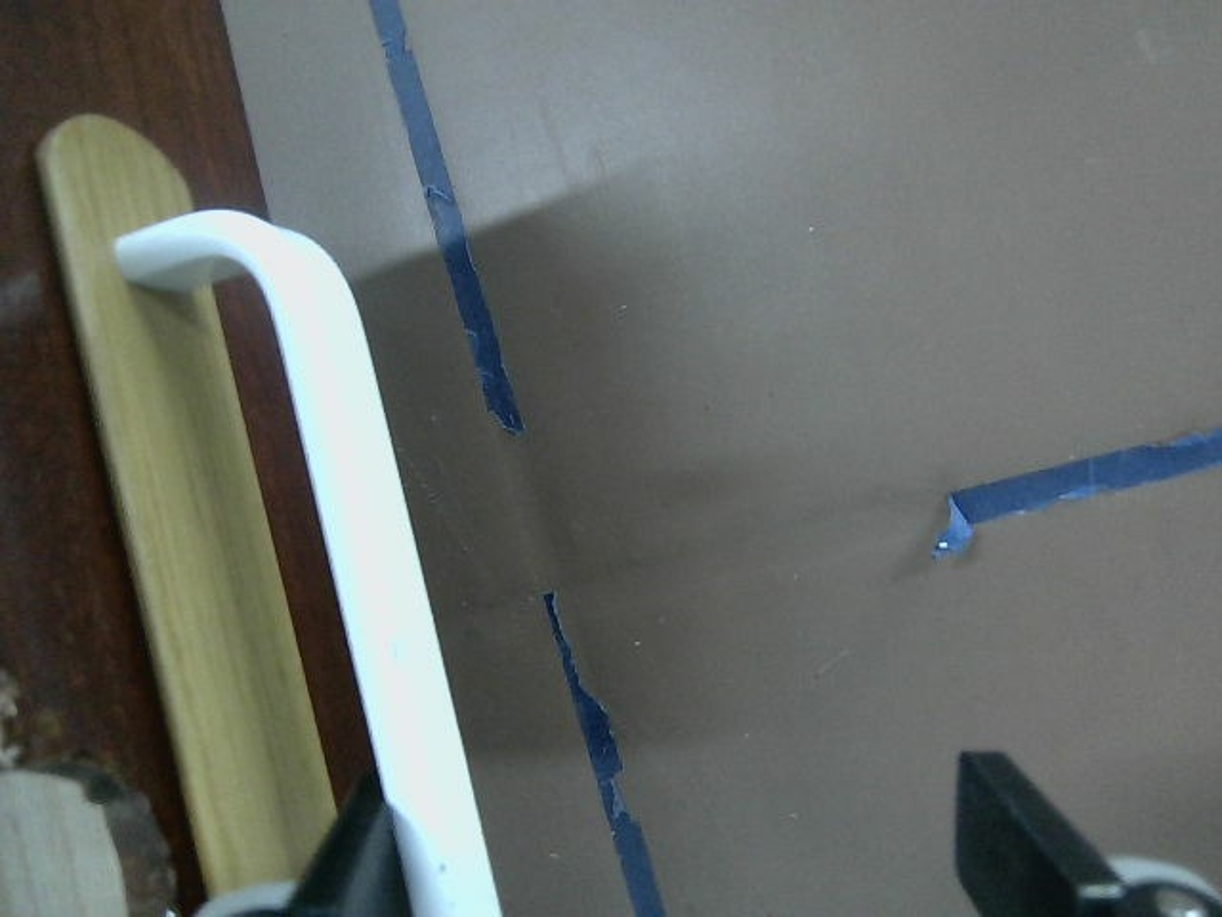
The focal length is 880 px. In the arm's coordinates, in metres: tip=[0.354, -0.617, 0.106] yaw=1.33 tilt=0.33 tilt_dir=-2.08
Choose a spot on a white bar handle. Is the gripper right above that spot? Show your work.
White bar handle: at (184, 253)
Where the gripper would land: (768, 653)
Error right in the image ≈ -0.074 m
Error up in the image ≈ 0.094 m
Image right, in the arm's axes = (cos(yaw), sin(yaw)) = (cos(1.33), sin(1.33)) = (0.238, 0.971)
Image up, in the arm's axes = (-sin(yaw), cos(yaw)) = (-0.971, 0.238)
Move = error right * image right + error up * image up = -0.074 * (0.238, 0.971) + 0.094 * (-0.971, 0.238) = (-0.109, -0.049) m
New position = tip + move = (0.354, -0.617) + (-0.109, -0.049) = (0.245, -0.666) m
Distance to move = sqrt((-0.109)^2 + (-0.049)^2) = 0.120 m
Lined up (within 0.02 m)? 0.120 >= 0.02, so no
